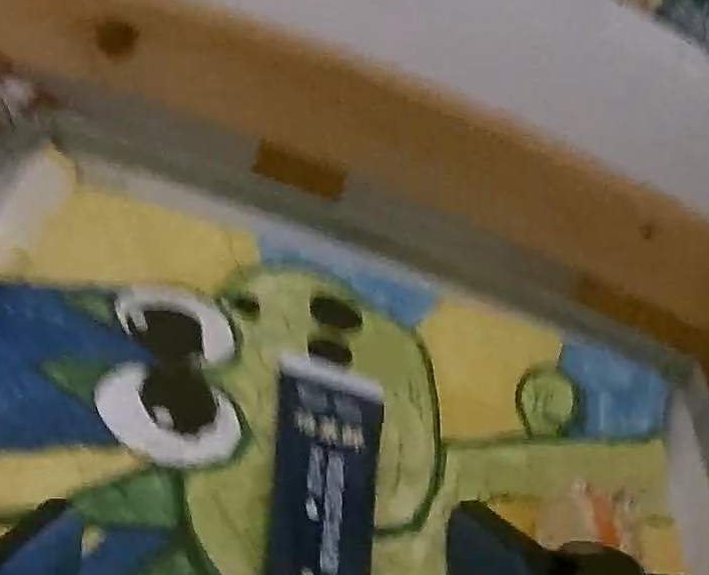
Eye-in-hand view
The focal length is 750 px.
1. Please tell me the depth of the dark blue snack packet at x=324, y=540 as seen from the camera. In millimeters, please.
237
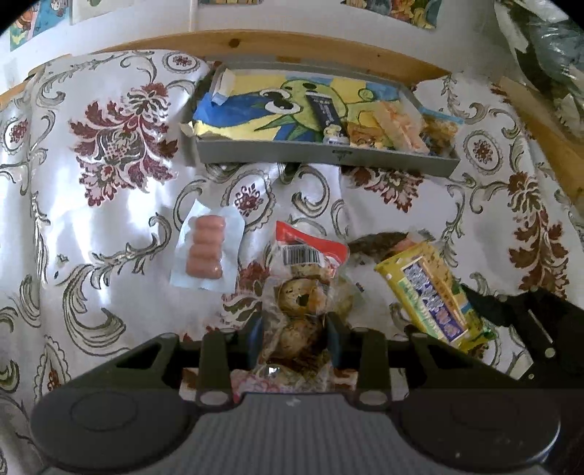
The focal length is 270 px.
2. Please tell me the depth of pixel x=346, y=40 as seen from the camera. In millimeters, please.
402
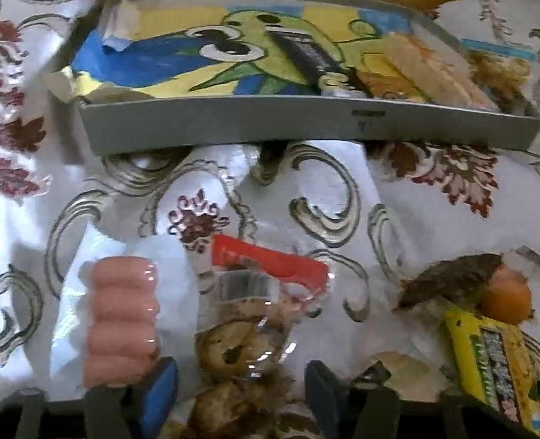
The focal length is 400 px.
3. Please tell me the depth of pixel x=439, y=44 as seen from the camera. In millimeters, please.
397
